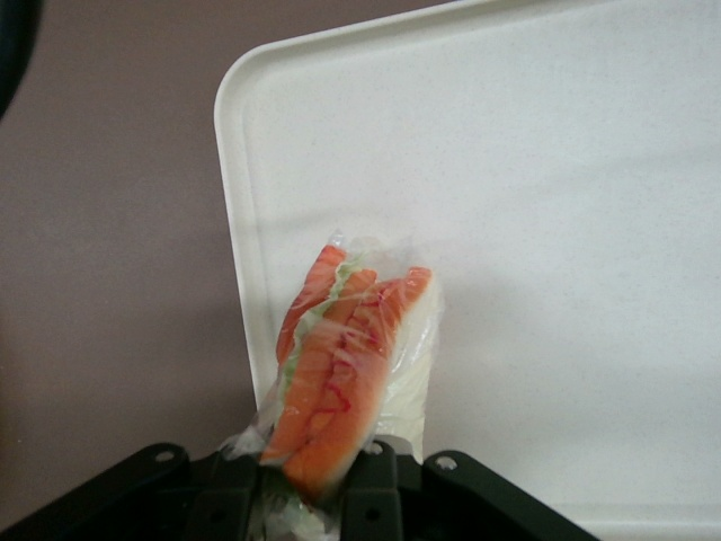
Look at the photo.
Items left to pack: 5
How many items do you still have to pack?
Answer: I still have 5 items to pack.
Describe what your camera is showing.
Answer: A black gripper holds a clear-wrapped, orange and white sandwich-like item over the edge of a white tray on a brownish surface.
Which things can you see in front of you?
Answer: I can see a plastic-wrapped sandwich-like food item, a white tray, a brownish surface and black gripper fingers.
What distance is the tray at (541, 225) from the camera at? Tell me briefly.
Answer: 20.9 cm, roughly.
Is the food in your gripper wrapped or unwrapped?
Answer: Wrapped in clear plastic
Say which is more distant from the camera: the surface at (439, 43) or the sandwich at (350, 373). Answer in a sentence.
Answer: The surface at (439, 43) is the more distant one.
